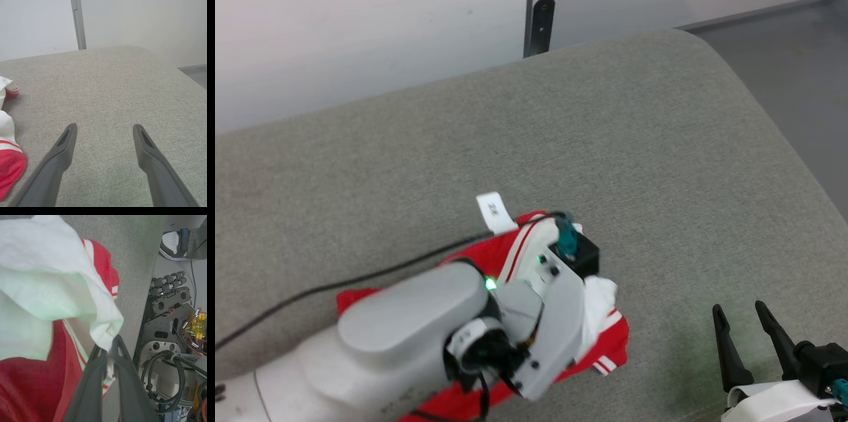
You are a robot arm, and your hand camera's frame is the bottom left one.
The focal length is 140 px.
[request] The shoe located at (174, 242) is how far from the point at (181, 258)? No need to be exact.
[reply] The shoe located at (174, 242) lies at a distance from the point at (181, 258) of about 9 cm.
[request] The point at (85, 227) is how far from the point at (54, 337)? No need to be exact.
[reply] The point at (85, 227) lies at a distance from the point at (54, 337) of about 14 cm.
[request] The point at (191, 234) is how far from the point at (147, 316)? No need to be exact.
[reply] The point at (191, 234) lies at a distance from the point at (147, 316) of about 44 cm.
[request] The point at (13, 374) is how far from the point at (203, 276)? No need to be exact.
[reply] The point at (13, 374) lies at a distance from the point at (203, 276) of about 90 cm.
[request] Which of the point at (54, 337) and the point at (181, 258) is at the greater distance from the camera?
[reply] Of the point at (54, 337) and the point at (181, 258), the camera is farther from the point at (181, 258).
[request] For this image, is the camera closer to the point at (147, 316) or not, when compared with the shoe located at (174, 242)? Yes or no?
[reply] Yes
